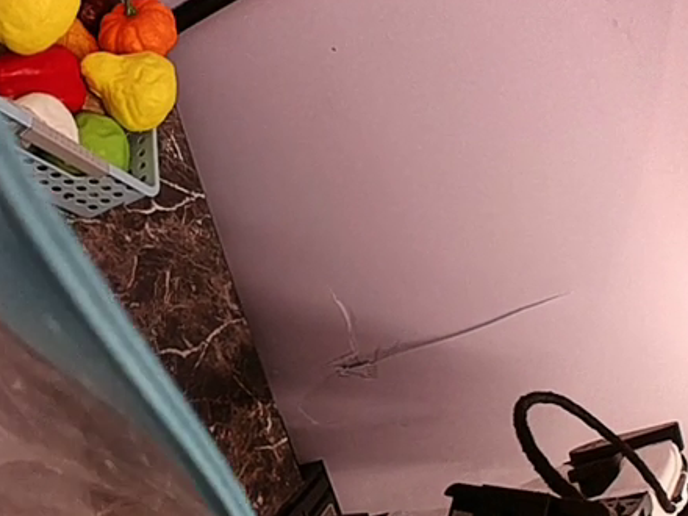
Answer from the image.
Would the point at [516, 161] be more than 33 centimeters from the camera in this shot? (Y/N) Y
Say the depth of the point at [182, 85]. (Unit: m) Close to 0.800 meters.
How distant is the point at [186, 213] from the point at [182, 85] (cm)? Just about 27.8 centimeters.
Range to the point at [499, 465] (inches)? That's 26.7 inches.
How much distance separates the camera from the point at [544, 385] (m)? It's about 0.663 meters away.
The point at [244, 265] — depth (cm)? About 76.8 centimeters from the camera.
